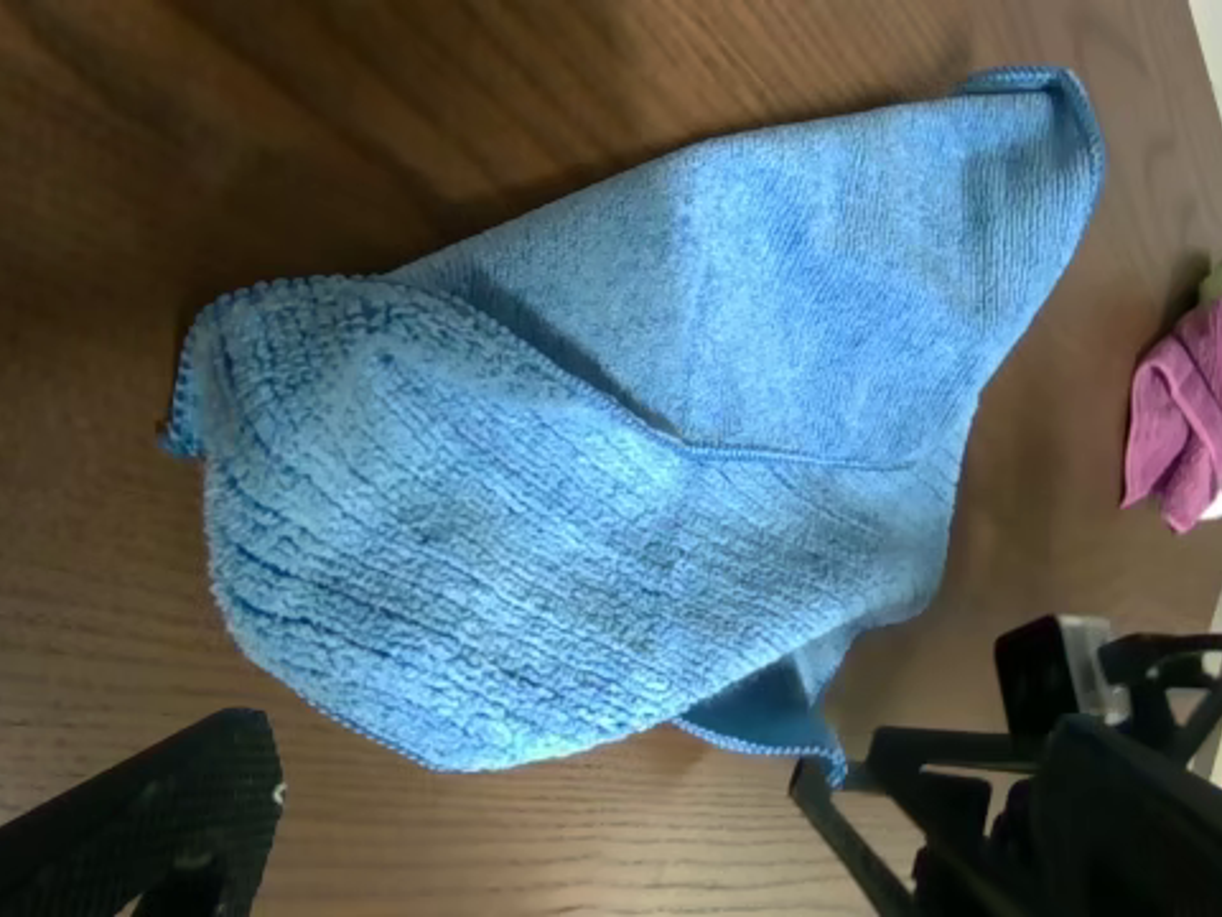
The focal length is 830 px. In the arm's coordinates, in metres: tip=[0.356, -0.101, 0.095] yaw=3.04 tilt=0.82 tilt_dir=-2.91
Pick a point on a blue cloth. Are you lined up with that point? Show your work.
Blue cloth: at (576, 444)
Spot straight below the gripper: (318, 568)
Offset right in the image: about 0.065 m
Offset up in the image: about 0.015 m
Image right, in the arm's axes = (cos(yaw), sin(yaw)) = (cos(3.04), sin(3.04)) = (-0.995, 0.101)
Image up, in the arm's axes = (-sin(yaw), cos(yaw)) = (-0.101, -0.995)
Move = offset right * image right + offset up * image up = 0.065 * (-0.995, 0.101) + 0.015 * (-0.101, -0.995) = (-0.066, -0.008) m
New position = tip + move = (0.356, -0.101) + (-0.066, -0.008) = (0.290, -0.109) m
Distance to move = sqrt((-0.066)^2 + (-0.008)^2) = 0.066 m
Lined up (within 0.02 m)? 0.066 >= 0.02, so no
